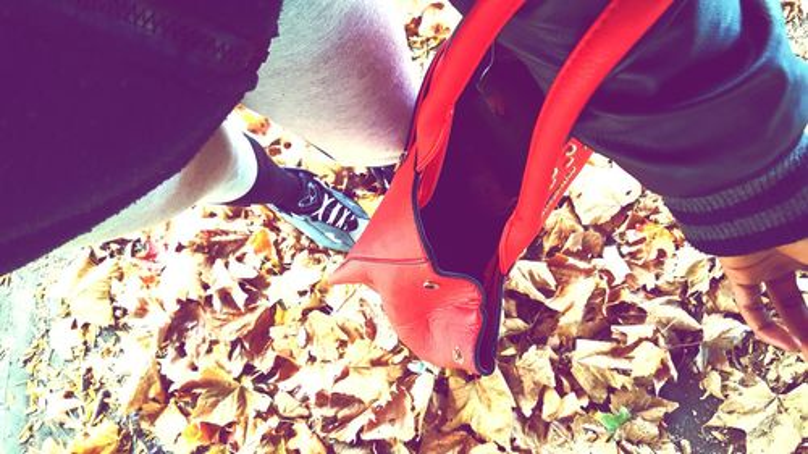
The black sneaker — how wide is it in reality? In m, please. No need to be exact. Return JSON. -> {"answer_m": 0.1}
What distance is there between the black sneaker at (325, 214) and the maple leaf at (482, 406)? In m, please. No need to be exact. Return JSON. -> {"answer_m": 0.5}
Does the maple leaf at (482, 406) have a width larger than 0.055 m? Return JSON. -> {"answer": true}
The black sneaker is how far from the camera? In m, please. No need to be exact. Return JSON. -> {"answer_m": 1.9}
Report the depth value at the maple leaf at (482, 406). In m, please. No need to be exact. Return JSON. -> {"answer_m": 1.8}
